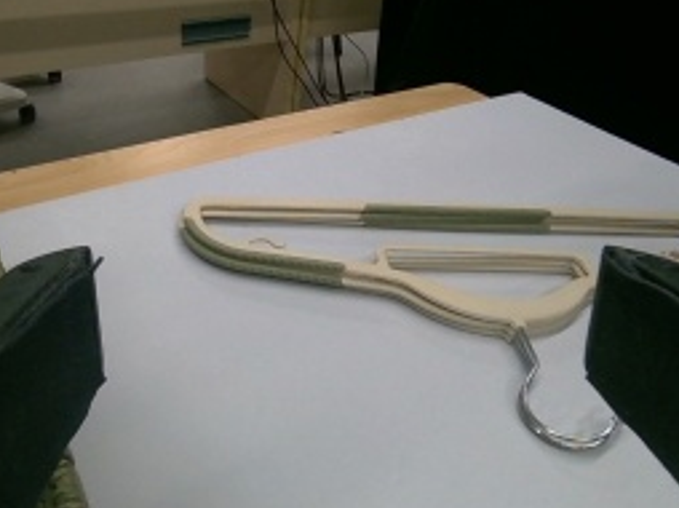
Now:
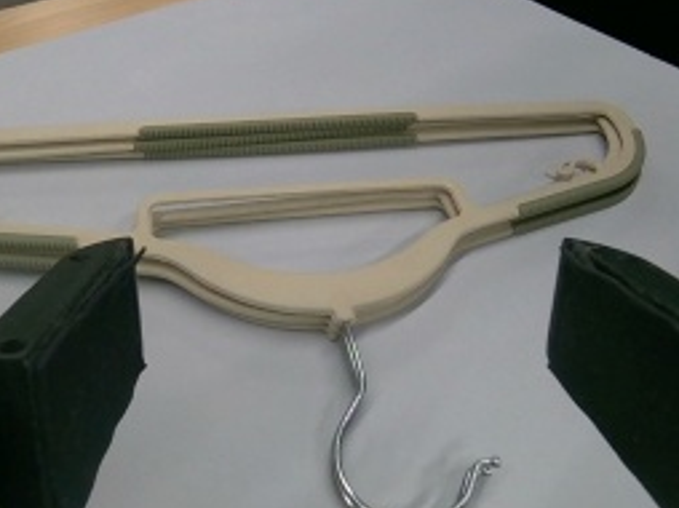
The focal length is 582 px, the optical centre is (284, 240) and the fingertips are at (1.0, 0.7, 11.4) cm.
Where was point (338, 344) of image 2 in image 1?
[512, 345]
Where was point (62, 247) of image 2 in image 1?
[336, 268]
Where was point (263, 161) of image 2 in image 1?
[446, 233]
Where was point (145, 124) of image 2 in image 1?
[369, 202]
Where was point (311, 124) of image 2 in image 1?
[478, 212]
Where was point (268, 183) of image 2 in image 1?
[452, 246]
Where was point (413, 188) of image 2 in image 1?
[554, 256]
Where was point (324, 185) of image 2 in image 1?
[492, 250]
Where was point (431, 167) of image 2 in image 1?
[564, 246]
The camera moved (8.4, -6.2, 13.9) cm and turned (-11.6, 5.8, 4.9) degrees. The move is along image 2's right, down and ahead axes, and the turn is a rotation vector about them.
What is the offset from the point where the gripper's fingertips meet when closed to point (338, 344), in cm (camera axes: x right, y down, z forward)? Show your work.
In image 1: (512, 345)
Lens distortion: small
Without the rotation = (512, 345) rotated by (11.6, -5.8, -4.9) degrees = (447, 208)
Shift in y = 208 - 344 = -136 px
Pixels from centre = 208 - 240 = -32 px
Depth = (focal length · move down - pixels from centre · move ahead) / shift = (582 · (-6.2) - (-32) · 13.9) / (-136) = (-3608.4 - (-444.8)) / (-136) = -3163.6 / (-136) = 23.3 cm
Right of the camera = (x - centre x) · depth / focal length = (338 - 284) · 23.3 / 582 = 2.2 cm
Down from the camera = (y - centre y) · depth / focal length = (344 - 240) · 23.3 / 582 = 4.2 cm
From the fingertips = (right, down, depth) - fingertips = (2.2, 4.2, 23.3) - (1.0, 0.7, 11.4) = (1.2, 3.5, 11.9) cm
Between the fingers? no
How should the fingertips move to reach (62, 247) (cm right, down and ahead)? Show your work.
In image 1: (336, 268)
Lens distortion: small
Without the rotation = (336, 268) rotated by (11.6, -5.8, -4.9) degrees = (274, 148)
Shift in x = 274 - 62 = 212 px
Pixels from centre = 274 - 284 = -10 px
Depth = (focal length · move right - pixels from centre · move ahead) / shift = (582 · 8.4 - (-10) · 13.9) / 212 = (4888.8 - (-139)) / 212 = 5027.8 / 212 = 23.7 cm
Right of the camera = (x - centre x) · depth / focal length = (62 - 284) · 23.7 / 582 = -9.0 cm
Down from the camera = (y - centre y) · depth / focal length = (247 - 240) · 23.7 / 582 = 0.3 cm
From the fingertips = (right, down, depth) - fingertips = (-9.0, 0.3, 23.7) - (1.0, 0.7, 11.4) = (-10.0, -0.4, 12.3) cm
Between the fingers? no
